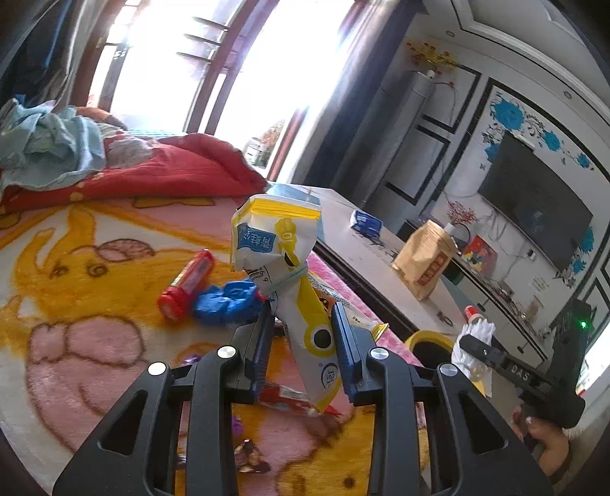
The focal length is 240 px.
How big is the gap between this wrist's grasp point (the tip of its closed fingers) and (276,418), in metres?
0.12

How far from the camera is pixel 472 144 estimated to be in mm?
1705

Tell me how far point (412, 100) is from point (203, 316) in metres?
2.39

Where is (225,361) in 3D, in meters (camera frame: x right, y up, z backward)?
(-0.027, -0.038, -0.071)

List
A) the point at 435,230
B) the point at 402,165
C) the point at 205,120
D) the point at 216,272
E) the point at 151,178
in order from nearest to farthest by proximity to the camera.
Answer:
the point at 216,272, the point at 151,178, the point at 435,230, the point at 205,120, the point at 402,165

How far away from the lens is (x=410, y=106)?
1.74 m

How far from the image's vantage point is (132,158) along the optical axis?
1.112ft

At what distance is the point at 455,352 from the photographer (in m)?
0.20

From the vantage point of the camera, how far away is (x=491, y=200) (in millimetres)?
1623

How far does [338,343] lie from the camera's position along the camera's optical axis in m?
0.09

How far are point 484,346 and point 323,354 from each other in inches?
7.85

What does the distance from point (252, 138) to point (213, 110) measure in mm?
1484

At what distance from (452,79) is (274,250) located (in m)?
2.90

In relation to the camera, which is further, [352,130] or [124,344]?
[352,130]

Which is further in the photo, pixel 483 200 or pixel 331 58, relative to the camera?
pixel 483 200

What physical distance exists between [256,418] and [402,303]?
2.156ft

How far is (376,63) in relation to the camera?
1.43m

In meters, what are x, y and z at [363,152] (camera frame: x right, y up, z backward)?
(0.585, 0.955, -2.093)

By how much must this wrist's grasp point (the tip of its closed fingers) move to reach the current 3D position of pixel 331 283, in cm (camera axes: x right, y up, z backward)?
(4.5, -1.8, -24.9)

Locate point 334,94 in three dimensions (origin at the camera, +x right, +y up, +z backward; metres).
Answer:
(0.233, 1.189, -1.481)

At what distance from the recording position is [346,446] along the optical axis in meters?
0.16

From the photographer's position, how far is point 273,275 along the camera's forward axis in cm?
10.4

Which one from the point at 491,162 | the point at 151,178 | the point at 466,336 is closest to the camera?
the point at 466,336

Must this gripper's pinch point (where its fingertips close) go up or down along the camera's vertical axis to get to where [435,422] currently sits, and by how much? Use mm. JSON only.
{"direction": "down", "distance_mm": 20}

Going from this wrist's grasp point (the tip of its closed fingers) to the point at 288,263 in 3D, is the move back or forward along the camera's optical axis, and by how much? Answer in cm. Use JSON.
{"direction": "back", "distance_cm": 2.6}

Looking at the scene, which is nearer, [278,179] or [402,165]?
[278,179]

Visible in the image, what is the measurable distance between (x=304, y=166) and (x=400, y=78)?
140.4 centimetres
